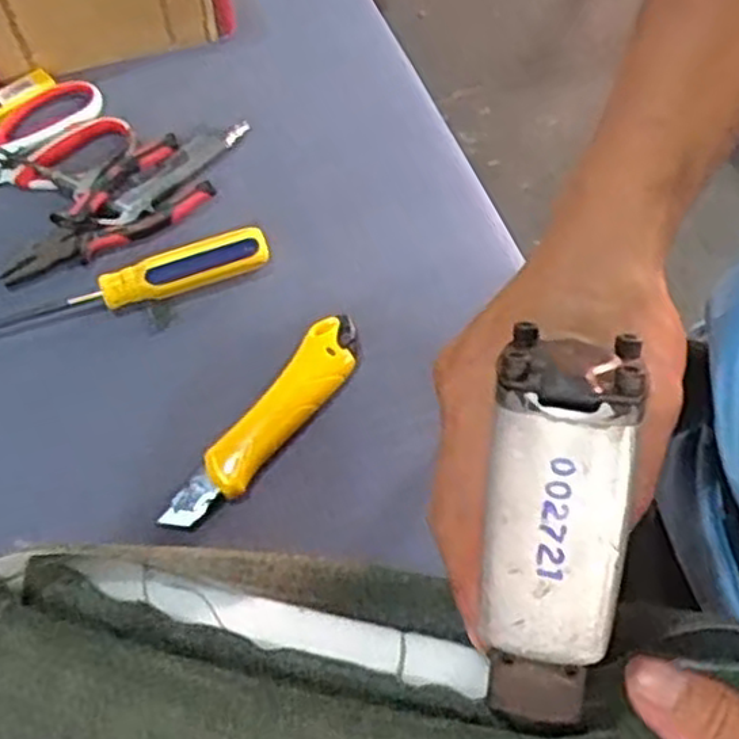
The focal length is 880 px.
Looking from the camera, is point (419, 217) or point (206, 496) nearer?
point (206, 496)

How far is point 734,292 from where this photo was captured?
392mm

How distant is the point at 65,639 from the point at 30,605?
2.3 centimetres

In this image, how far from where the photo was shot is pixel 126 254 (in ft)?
2.068

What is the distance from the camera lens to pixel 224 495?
536 millimetres

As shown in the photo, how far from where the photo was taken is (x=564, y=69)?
177.8 centimetres

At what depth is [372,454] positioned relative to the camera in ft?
1.826

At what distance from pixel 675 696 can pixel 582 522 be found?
3.19 inches

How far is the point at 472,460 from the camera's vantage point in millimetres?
284

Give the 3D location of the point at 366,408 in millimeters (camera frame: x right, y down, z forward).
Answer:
(-1, 24, 568)

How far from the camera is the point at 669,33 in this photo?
1.065ft

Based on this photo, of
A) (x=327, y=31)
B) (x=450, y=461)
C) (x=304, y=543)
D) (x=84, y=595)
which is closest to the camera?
(x=450, y=461)

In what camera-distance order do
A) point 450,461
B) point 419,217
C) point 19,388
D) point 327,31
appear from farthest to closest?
point 327,31, point 419,217, point 19,388, point 450,461

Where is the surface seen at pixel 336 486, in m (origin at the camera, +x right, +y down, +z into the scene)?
(-0.019, 0.070, 0.547)

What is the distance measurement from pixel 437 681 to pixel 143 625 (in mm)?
105

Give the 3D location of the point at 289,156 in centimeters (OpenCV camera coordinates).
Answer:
(-6.2, -16.7, 68.0)

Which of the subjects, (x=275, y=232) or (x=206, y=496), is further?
(x=275, y=232)

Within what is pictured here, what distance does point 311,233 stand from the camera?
2.082 feet

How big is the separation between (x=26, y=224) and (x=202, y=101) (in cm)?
16.6

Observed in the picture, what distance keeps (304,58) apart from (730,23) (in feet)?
1.622

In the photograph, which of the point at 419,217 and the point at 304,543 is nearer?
the point at 304,543

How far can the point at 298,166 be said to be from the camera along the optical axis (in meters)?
0.677
